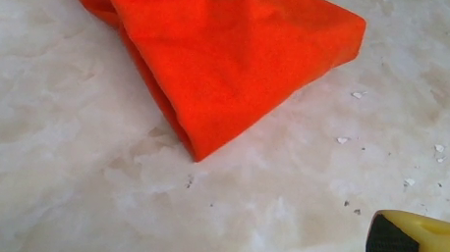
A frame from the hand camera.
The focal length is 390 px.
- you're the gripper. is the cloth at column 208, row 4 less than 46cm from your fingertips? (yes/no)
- yes
